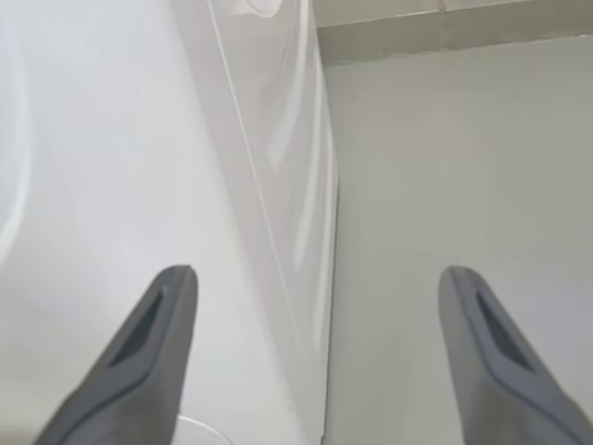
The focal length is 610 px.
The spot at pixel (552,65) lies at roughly 33.2 inches from the camera.
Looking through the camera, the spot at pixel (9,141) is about 10.9 inches away.
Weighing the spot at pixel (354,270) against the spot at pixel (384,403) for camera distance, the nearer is the spot at pixel (384,403).
